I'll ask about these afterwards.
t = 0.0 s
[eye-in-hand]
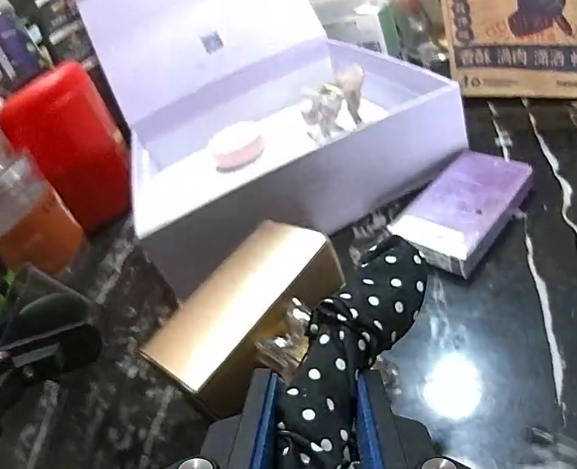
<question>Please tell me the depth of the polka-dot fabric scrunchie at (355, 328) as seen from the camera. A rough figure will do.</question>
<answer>Its depth is about 0.13 m.</answer>
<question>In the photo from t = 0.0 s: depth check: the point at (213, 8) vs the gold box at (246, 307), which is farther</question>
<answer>The point at (213, 8) is deeper.</answer>
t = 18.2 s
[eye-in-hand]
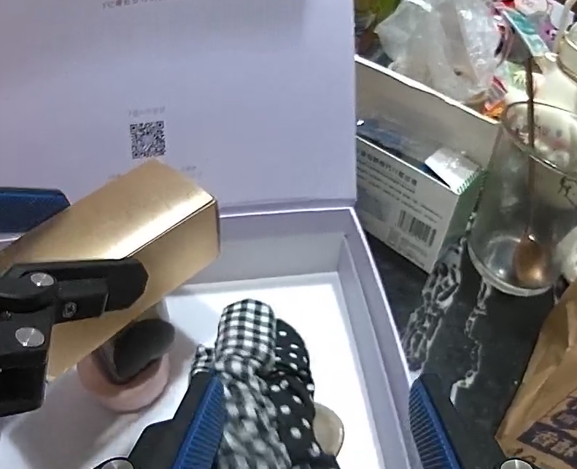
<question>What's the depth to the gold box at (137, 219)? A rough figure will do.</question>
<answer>About 0.17 m.</answer>
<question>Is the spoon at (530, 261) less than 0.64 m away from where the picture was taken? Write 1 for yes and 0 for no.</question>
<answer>1</answer>
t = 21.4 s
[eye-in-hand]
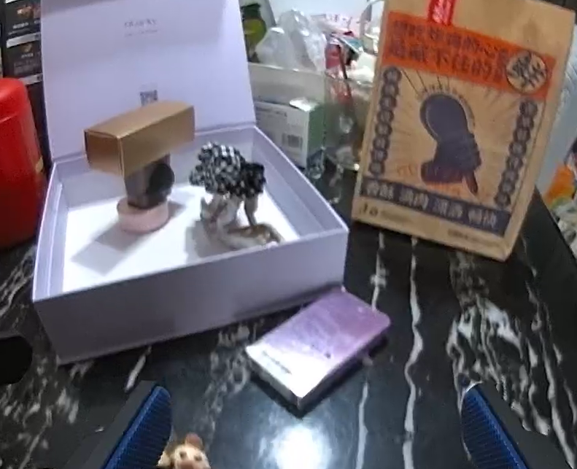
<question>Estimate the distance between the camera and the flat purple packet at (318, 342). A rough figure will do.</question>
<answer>Looks like 0.28 m.</answer>
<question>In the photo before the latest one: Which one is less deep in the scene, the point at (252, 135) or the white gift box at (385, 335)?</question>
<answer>The white gift box at (385, 335) is closest.</answer>
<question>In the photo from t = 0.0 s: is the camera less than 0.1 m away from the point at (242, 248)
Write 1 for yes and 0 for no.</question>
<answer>0</answer>
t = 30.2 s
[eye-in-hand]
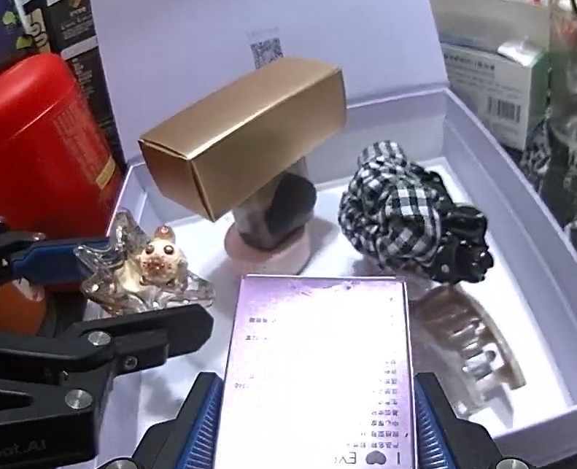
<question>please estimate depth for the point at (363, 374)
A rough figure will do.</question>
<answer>Roughly 0.11 m from the viewpoint.</answer>
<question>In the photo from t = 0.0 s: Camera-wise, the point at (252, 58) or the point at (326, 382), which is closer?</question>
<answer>That's the point at (326, 382).</answer>
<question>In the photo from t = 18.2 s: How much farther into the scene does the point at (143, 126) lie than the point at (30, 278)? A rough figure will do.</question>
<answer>It's 0.12 m deeper.</answer>
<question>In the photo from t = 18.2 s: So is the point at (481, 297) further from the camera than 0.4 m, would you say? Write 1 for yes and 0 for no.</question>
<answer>0</answer>
